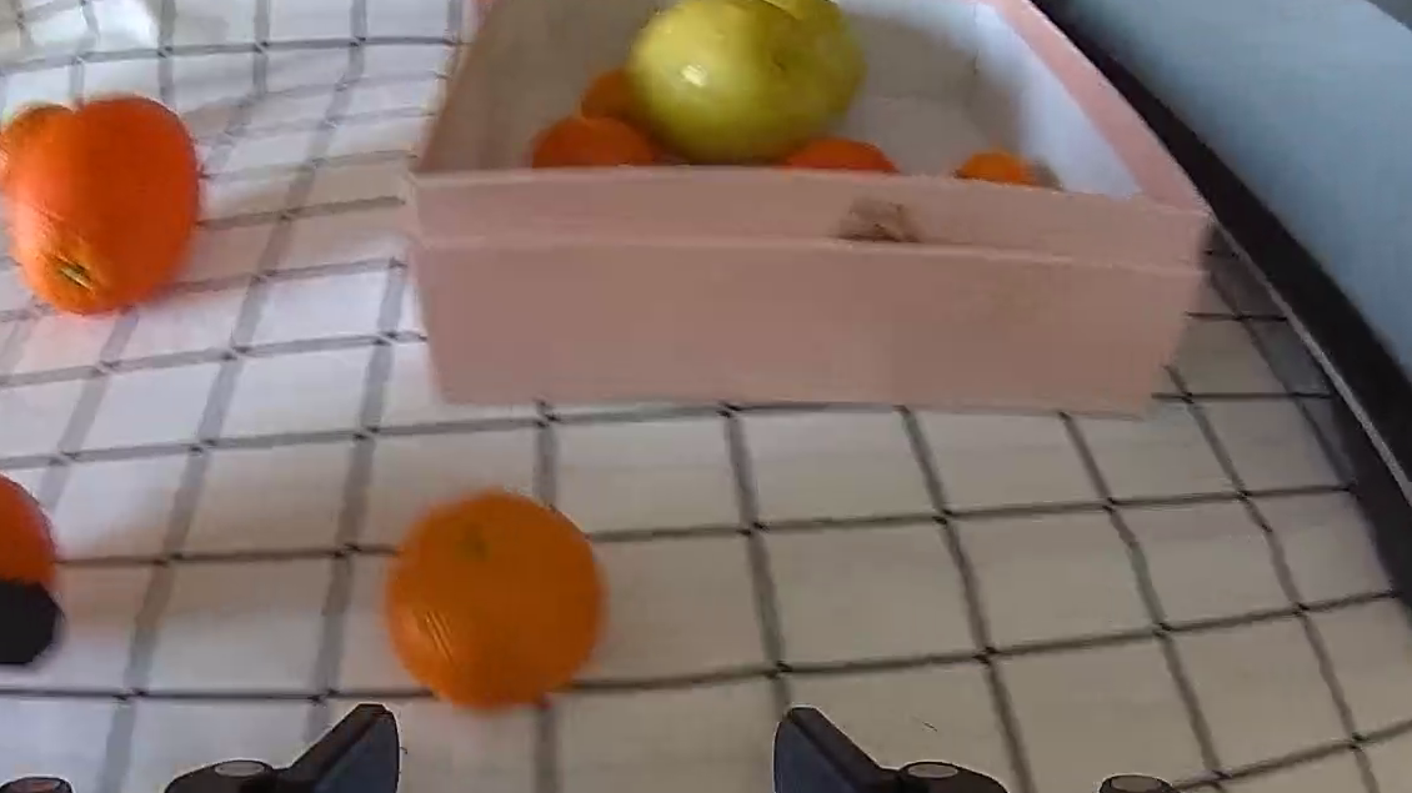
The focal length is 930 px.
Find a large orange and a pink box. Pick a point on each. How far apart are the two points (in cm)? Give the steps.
Large orange: at (492, 590), depth ~ 16.7 cm
Pink box: at (672, 280), depth ~ 21.0 cm
Difference in the image plane ~ 7.7 cm
Depth difference = 21.0 - 16.7 = 4.3 cm
Straight-line distance = sqrt(difference in the image plane**2 + depth difference**2) = sqrt(7.7**2 + 4.3**2) = 8.8 cm
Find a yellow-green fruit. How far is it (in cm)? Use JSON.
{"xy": [729, 76], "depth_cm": 24.8}
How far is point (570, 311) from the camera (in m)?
0.219
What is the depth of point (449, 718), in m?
0.185
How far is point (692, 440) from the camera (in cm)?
23.2
